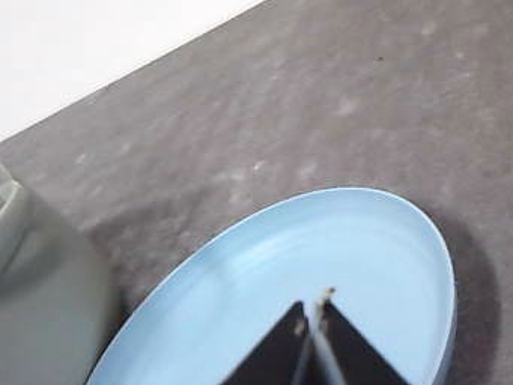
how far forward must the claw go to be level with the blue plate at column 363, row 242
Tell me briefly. 19.4 cm ahead.
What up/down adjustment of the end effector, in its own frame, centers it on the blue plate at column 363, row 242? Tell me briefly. It's 7.8 cm down.
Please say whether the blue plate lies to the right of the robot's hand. Yep.
